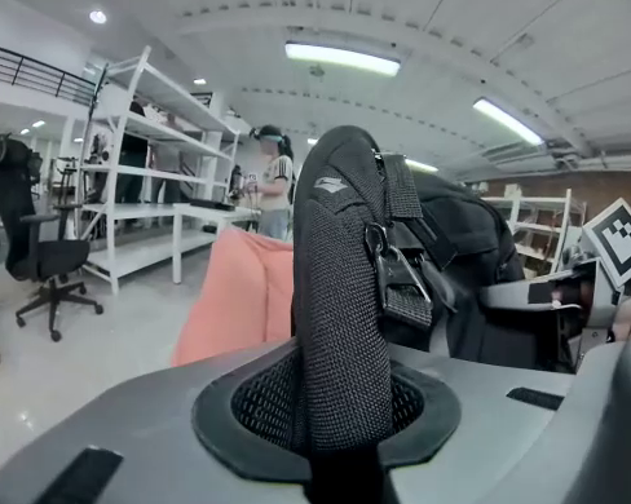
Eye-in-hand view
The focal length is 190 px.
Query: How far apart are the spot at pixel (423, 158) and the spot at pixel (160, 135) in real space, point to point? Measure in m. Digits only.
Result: 5.82
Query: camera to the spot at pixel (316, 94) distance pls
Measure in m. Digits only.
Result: 2.89
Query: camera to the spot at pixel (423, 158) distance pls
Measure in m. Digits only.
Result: 4.72
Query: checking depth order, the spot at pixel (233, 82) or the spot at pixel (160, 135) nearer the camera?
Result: spot at pixel (160, 135)
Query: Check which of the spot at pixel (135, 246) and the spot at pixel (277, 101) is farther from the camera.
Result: spot at pixel (277, 101)
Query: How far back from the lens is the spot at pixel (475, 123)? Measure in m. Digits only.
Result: 2.33
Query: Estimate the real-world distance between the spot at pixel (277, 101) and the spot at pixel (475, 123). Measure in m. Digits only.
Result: 3.71
